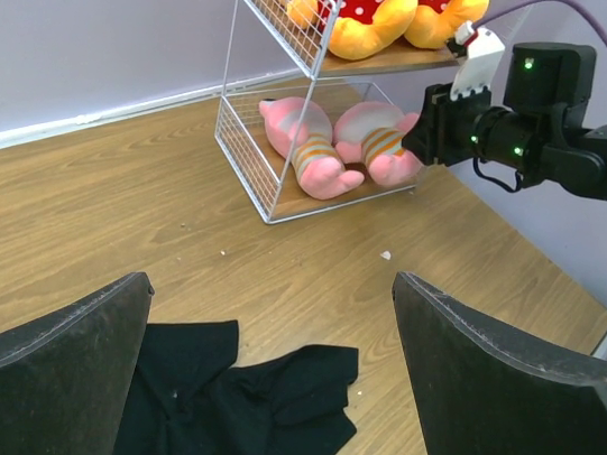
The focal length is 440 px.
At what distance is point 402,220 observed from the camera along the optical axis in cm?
71.7

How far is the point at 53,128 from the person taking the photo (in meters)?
0.636

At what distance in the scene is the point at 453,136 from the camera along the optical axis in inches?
20.57

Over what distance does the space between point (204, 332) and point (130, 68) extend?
1.420 feet

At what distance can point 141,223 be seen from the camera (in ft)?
1.883

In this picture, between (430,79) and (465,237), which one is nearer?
(465,237)

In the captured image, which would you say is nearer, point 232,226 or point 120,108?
point 232,226

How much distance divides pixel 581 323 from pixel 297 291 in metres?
0.450

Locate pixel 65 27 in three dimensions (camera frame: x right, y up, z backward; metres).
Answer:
(-0.314, 0.264, -0.563)

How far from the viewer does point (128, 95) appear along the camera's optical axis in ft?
2.300

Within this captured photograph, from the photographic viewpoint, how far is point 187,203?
61.7cm

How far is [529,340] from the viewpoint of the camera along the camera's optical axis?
0.293 ft

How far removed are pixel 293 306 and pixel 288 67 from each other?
55.6 centimetres

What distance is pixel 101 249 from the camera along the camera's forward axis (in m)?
0.533

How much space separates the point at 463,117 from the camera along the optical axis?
20.04 inches

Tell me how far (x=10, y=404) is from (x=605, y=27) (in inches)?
30.97

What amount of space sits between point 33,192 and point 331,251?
40.9 cm

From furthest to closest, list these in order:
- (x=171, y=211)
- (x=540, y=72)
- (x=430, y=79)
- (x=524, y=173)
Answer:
(x=430, y=79) > (x=171, y=211) > (x=524, y=173) > (x=540, y=72)

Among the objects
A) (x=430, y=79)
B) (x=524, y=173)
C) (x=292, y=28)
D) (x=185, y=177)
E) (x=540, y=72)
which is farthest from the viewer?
(x=430, y=79)

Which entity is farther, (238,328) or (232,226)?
(232,226)

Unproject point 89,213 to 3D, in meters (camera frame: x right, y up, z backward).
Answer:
(-0.280, 0.018, -0.561)

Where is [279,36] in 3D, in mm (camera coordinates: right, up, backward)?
(-27, 219, -499)

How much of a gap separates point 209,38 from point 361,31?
1.220ft
